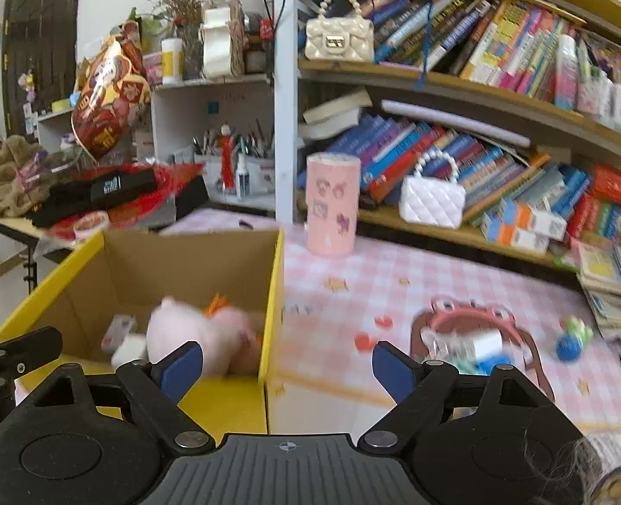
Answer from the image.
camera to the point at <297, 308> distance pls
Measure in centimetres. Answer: approximately 39.1 cm
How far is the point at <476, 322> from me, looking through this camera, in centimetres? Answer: approximately 38.6 cm
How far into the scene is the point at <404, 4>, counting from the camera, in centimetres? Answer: approximately 37.2 cm
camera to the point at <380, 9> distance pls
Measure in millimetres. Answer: approximately 382 mm
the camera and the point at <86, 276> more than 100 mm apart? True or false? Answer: true
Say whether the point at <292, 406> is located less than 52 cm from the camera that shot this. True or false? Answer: true
